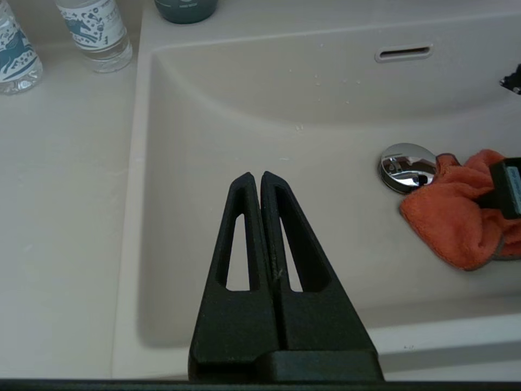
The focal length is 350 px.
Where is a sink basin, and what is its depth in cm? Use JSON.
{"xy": [282, 103], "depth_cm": 44.1}
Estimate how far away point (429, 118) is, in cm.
45.3
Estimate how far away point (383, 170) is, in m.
0.415
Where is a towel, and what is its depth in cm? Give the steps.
Pixel: (468, 234)
Edges: (437, 164), (506, 260)
Apparent size = sqrt((506 - 437)**2 + (260 - 164)**2) = 118 px
Actual size ~ 12.2 cm
Depth = focal length * actual size / apparent size = 350 * 12.2 / 118 = 36.2 cm
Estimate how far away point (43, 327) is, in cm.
29.0
